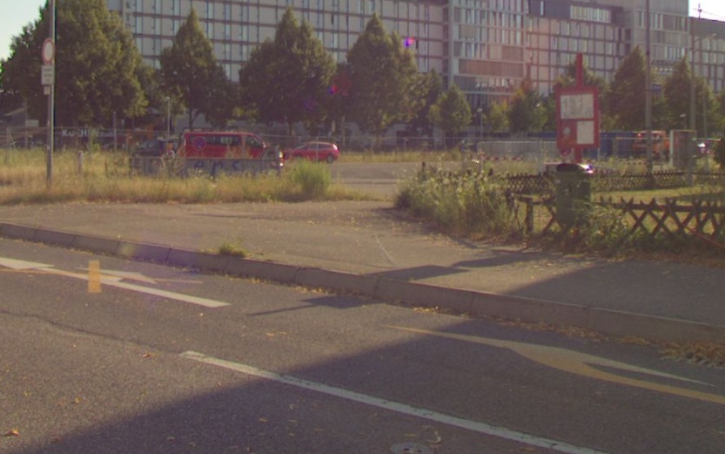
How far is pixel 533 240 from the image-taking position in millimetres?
11701

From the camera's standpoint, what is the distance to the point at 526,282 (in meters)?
8.67

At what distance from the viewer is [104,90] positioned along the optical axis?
204ft

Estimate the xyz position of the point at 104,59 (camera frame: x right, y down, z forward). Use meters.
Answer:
(-18.68, -11.63, 60.23)

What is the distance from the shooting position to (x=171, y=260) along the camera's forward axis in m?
10.0

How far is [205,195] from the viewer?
765 inches

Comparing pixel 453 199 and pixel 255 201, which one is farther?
pixel 255 201

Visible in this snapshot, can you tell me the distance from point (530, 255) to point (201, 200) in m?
10.2

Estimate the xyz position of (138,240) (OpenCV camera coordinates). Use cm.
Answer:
(-291, 18, 1111)

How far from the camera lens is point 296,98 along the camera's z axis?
72.9 m

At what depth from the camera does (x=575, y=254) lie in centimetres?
1101

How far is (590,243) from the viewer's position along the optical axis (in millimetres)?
11125

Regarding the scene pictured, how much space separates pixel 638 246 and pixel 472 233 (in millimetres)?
2396

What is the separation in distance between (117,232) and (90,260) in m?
1.95

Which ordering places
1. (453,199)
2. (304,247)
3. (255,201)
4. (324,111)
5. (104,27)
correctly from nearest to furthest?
(304,247)
(453,199)
(255,201)
(104,27)
(324,111)

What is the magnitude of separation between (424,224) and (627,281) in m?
6.59

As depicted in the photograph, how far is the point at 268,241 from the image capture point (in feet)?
36.9

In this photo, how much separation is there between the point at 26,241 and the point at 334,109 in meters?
65.0

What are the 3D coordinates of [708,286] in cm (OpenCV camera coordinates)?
(315, 50, 867)

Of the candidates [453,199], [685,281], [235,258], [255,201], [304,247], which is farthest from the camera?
[255,201]

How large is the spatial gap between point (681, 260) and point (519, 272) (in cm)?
229

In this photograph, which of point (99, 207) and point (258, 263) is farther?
point (99, 207)

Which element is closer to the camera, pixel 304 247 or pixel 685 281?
pixel 685 281
